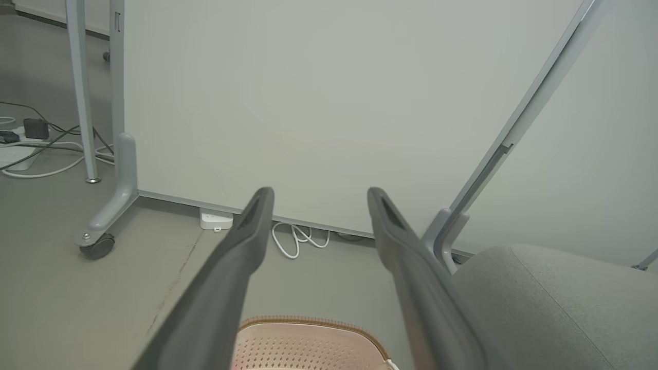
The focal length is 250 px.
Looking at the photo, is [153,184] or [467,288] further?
[153,184]

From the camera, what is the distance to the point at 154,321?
1.627ft

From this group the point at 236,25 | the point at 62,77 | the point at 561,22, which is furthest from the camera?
the point at 62,77

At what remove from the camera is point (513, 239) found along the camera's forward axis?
94.7 cm

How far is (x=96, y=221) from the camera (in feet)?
1.84

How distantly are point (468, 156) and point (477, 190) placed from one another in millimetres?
144

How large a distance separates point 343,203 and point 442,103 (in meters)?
0.39

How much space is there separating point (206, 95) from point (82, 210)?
48.8 cm

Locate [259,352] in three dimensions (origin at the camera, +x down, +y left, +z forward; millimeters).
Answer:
(318, 127, 447)

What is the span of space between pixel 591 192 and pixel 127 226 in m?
1.49

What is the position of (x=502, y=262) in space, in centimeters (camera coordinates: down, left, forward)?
(18.4, -37.3, 53.3)

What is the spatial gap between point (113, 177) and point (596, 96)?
148.4cm

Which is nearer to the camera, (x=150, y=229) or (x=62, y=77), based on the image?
(x=150, y=229)

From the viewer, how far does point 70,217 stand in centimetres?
62.7

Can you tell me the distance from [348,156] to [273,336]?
1.492ft

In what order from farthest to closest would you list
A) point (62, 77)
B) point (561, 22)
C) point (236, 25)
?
point (62, 77), point (561, 22), point (236, 25)

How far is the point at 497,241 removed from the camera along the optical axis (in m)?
0.94

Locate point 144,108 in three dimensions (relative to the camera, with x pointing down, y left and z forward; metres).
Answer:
(-0.164, 0.438, 0.580)

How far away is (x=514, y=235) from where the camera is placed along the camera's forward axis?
0.93 m

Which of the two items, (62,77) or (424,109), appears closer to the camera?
(424,109)

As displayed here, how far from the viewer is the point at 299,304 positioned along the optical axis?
2.102ft

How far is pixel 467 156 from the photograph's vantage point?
739 millimetres

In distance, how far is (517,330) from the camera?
444 mm
